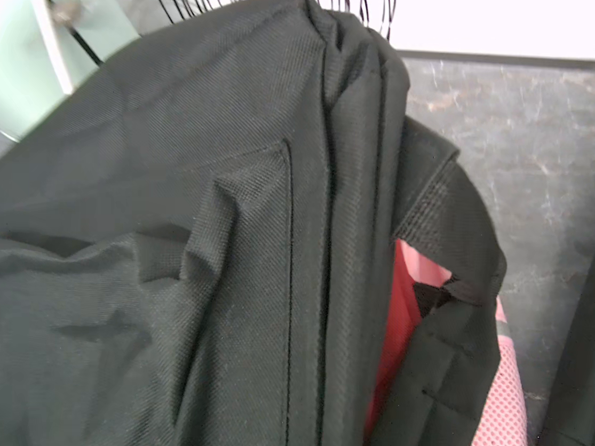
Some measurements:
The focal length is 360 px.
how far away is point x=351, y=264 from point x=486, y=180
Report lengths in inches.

Estimated: 9.6 in.

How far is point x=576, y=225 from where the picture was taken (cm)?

It's about 25.5 cm away.

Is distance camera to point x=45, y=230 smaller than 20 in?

Yes

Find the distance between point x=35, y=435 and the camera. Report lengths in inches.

8.5 in, roughly.

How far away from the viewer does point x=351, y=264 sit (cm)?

Approximately 10.0 cm.

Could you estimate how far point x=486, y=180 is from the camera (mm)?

Close to 291 mm.

